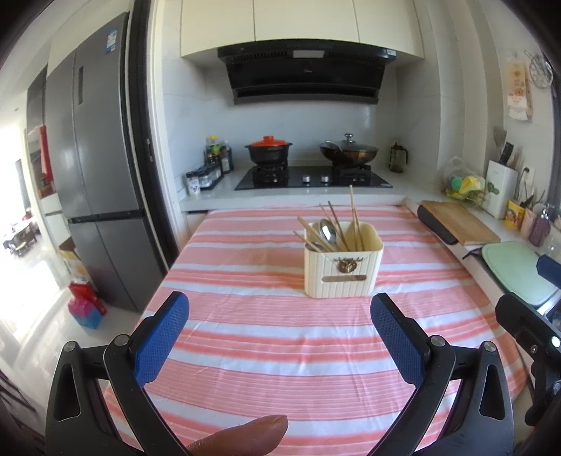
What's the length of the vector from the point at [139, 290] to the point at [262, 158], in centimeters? approximately 109.1 centimeters
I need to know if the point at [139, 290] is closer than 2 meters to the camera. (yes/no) yes
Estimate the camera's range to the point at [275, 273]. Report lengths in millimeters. approximately 540 millimeters
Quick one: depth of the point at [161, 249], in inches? approximately 37.6 inches
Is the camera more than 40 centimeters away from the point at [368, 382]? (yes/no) no
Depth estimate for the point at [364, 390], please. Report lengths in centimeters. approximately 25.9 centimeters
